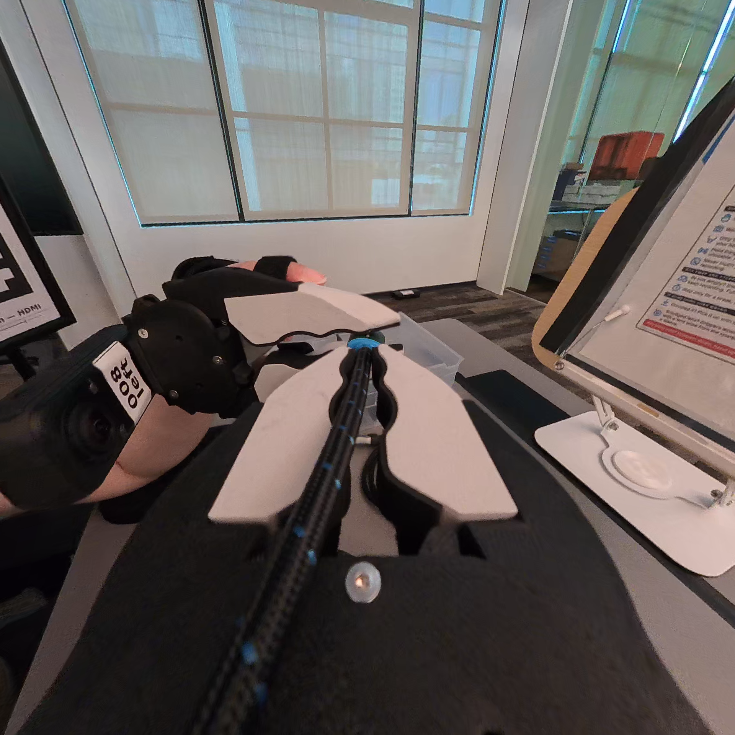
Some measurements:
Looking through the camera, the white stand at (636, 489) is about 39.1 cm away.
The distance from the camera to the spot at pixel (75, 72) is 180.8 cm.
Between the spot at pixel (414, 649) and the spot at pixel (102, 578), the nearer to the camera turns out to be the spot at pixel (414, 649).
